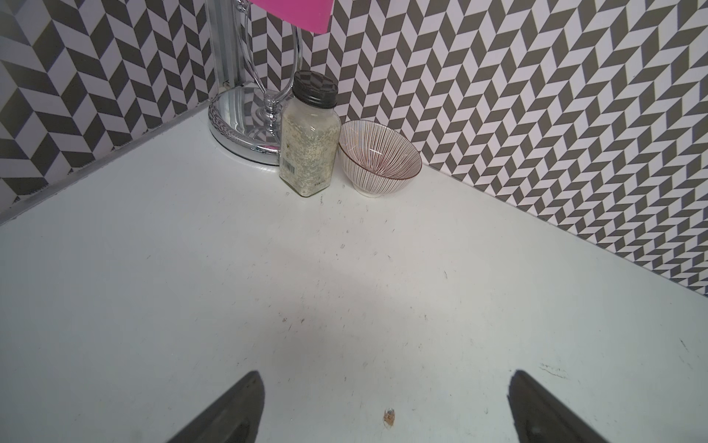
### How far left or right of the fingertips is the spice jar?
left: 7.2cm

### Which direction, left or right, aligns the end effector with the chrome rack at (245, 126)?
left

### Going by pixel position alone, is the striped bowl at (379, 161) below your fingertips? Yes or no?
no

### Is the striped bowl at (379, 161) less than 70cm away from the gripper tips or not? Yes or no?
yes

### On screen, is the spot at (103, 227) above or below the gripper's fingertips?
above

